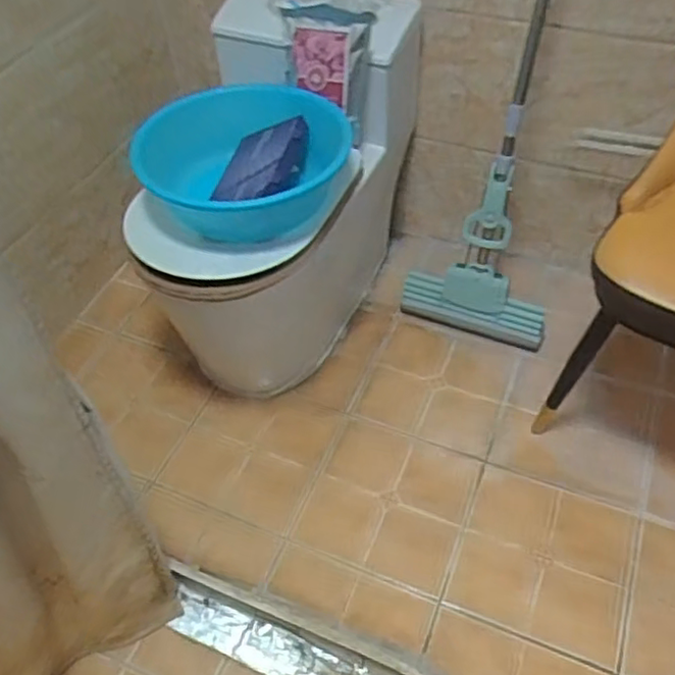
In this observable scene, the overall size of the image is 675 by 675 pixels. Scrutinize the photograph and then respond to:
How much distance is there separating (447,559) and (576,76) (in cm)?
92.8

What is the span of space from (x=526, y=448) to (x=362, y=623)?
48.8 cm

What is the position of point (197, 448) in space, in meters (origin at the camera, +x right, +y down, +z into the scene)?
(-0.285, 0.225, 1.330)

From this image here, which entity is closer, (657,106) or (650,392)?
(657,106)

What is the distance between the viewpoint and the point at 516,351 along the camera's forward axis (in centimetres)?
148.1

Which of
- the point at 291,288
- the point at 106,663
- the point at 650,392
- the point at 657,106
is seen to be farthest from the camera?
the point at 291,288

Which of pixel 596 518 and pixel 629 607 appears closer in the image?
pixel 629 607

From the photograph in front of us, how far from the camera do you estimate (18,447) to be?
0.72 m

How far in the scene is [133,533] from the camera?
3.302 feet

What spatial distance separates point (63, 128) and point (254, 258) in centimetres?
56.2

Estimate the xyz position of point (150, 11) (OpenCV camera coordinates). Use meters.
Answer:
(-0.404, -0.704, 1.417)

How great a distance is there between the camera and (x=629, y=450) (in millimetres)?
1335

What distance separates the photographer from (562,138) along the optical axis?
1.34 m

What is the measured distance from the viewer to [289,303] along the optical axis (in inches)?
62.18

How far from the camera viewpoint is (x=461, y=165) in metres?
1.47

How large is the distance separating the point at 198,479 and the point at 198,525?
0.09m

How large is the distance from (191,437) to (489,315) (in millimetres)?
705

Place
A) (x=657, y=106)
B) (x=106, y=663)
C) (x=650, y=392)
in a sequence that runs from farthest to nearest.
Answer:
(x=650, y=392) > (x=657, y=106) > (x=106, y=663)

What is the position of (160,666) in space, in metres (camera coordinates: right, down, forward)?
(-0.296, 0.551, 1.097)

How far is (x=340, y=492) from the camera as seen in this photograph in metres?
1.29

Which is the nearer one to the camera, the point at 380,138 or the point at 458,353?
the point at 380,138

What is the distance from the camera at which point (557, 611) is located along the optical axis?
3.706ft

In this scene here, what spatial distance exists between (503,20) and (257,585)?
1109 millimetres
